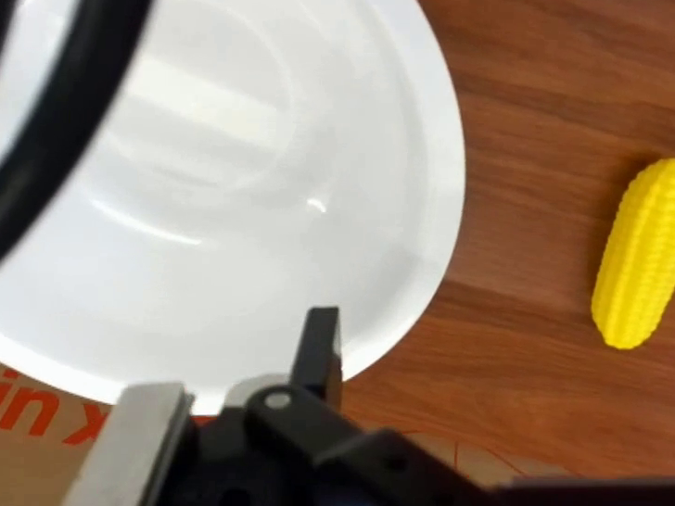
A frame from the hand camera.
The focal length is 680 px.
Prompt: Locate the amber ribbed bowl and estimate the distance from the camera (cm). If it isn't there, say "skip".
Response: skip

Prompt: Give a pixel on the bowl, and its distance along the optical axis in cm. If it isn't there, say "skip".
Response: (336, 167), 27 cm

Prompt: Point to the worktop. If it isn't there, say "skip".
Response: (650, 26)

